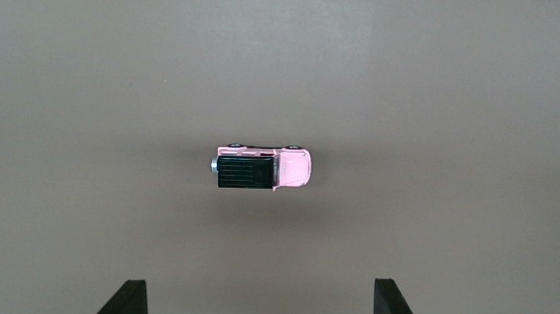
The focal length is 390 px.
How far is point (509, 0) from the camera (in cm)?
50.4
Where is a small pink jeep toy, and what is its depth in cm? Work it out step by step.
Position in the image: (241, 166)
Edges: (211, 164), (310, 169)
Apparent size = sqrt((310 - 211)**2 + (169 - 164)**2) = 99 px
True size ~ 13.0 cm
Distance from the camera = focal length * true size / apparent size = 390 * 13.0 / 99 = 51.2 cm
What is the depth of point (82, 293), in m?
0.569
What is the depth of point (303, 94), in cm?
52.4
